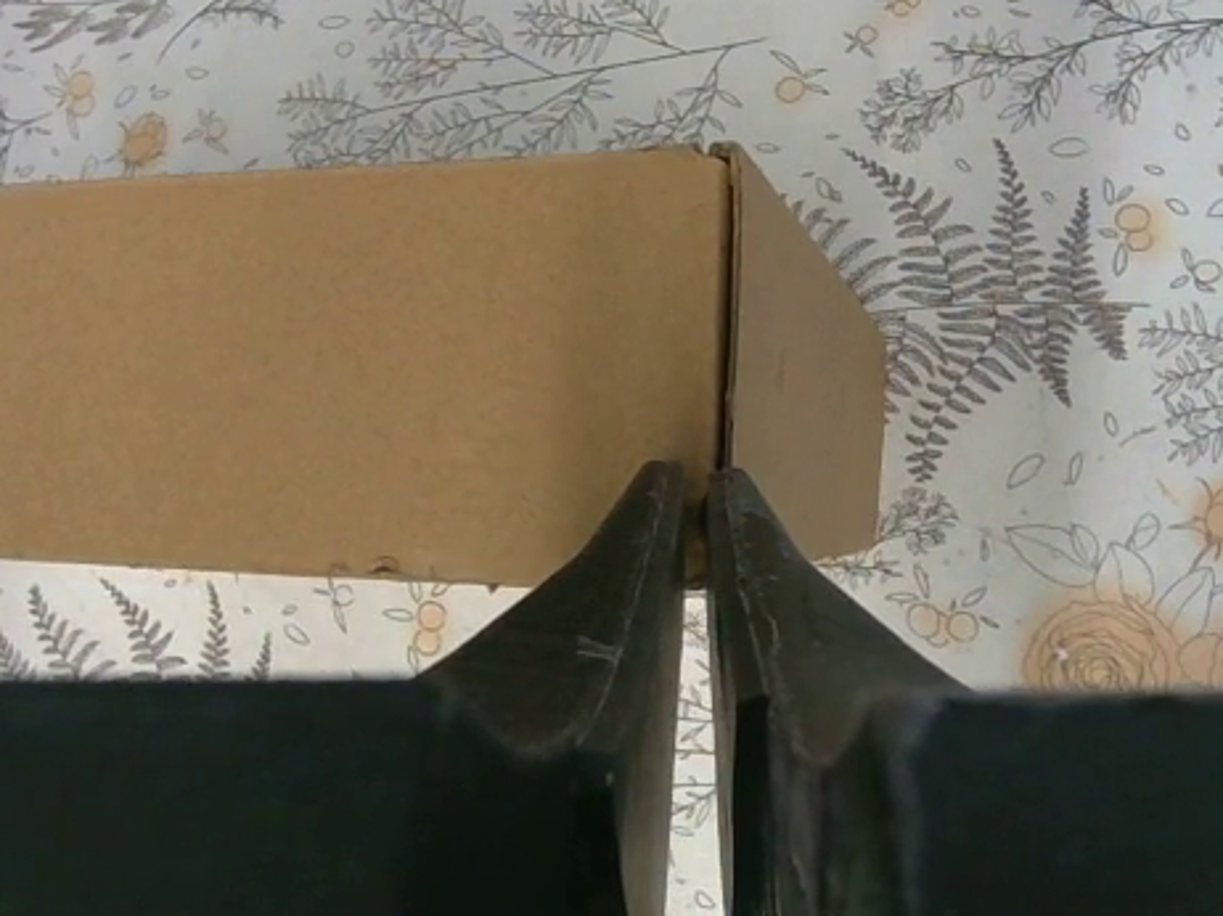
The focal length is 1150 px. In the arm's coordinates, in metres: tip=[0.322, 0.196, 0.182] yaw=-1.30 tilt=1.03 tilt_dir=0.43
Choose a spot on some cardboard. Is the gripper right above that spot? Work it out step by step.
Cardboard: at (329, 369)
Spot straight below the gripper: (702, 495)
Error right in the image: about -0.054 m
Error up in the image: about 0.018 m
Image right, in the arm's axes = (cos(yaw), sin(yaw)) = (cos(-1.30), sin(-1.30)) = (0.267, -0.964)
Image up, in the arm's axes = (-sin(yaw), cos(yaw)) = (0.964, 0.267)
Move = error right * image right + error up * image up = -0.054 * (0.267, -0.964) + 0.018 * (0.964, 0.267) = (0.003, 0.057) m
Goal = tip + move = (0.322, 0.196) + (0.003, 0.057) = (0.325, 0.253) m
Distance to move = sqrt(0.003^2 + 0.057^2) = 0.057 m
Lined up (within 0.02 m)? 0.057 >= 0.02, so no
